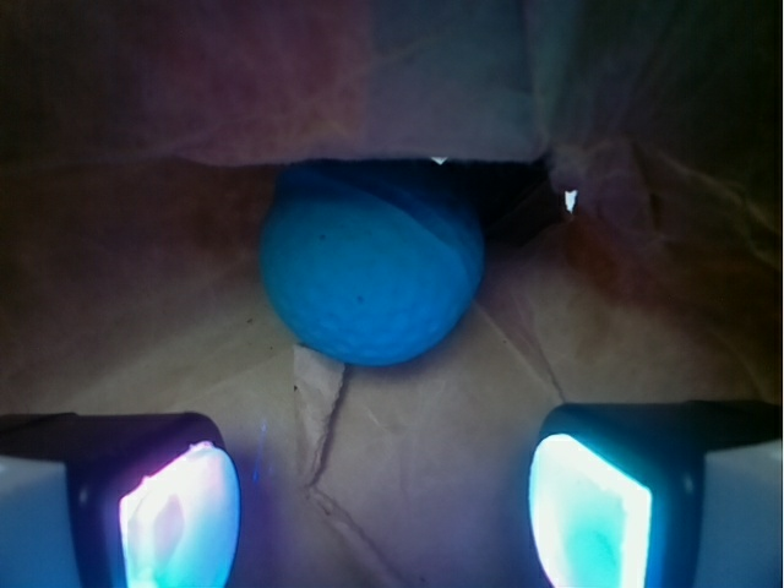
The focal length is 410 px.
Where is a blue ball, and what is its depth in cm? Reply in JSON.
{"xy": [369, 266], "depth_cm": 6.2}
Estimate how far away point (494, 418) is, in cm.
8.4
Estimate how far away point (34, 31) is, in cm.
3.8
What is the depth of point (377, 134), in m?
0.048
